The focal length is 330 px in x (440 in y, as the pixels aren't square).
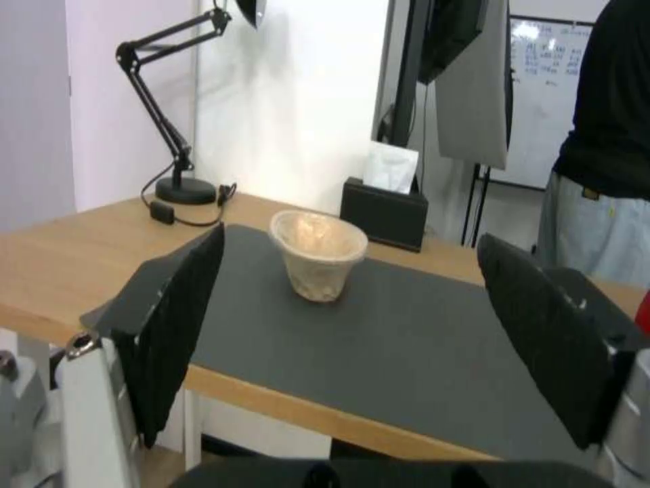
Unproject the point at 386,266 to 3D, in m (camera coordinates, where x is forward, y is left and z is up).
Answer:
(0.658, -0.125, -0.032)

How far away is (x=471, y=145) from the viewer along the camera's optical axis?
1.943 metres

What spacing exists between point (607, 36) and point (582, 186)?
1.284 ft

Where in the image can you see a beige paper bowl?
[319,253]

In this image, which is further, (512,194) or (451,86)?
(512,194)

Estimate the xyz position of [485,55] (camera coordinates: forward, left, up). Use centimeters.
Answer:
(166.8, -82.6, 72.5)

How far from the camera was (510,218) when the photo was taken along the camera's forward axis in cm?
281.3

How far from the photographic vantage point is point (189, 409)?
109.7 centimetres

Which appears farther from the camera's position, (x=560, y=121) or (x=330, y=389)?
(x=560, y=121)

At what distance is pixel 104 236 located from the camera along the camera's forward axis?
1.838 feet

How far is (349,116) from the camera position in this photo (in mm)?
905

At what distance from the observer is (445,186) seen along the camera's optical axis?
3028mm

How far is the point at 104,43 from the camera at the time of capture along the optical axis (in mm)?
966

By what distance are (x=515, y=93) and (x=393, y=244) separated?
2.329 m

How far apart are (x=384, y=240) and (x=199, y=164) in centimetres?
60.6

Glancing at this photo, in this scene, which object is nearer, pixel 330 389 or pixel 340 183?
pixel 330 389

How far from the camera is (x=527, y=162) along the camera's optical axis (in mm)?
2582
